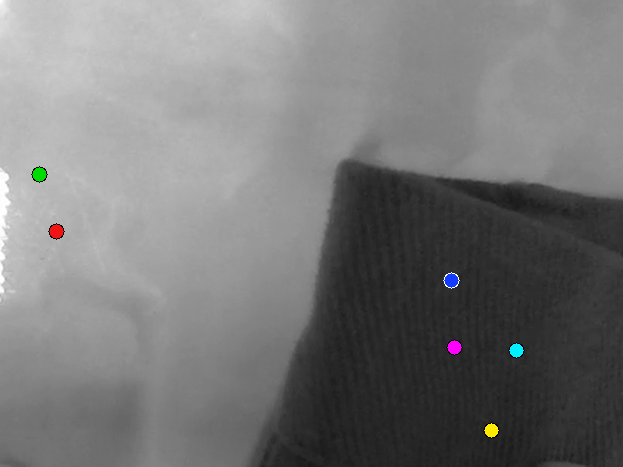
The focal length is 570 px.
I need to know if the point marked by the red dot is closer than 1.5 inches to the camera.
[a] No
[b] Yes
a

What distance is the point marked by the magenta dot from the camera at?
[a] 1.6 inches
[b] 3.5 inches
b

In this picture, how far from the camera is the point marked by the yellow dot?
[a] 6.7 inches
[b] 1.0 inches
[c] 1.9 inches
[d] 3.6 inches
d

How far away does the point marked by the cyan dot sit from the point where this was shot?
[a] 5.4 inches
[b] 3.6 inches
b

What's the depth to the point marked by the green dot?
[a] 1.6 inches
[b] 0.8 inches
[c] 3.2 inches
c

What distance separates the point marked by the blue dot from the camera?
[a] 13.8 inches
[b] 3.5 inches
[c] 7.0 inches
b

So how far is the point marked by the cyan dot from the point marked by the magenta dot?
0.4 inches

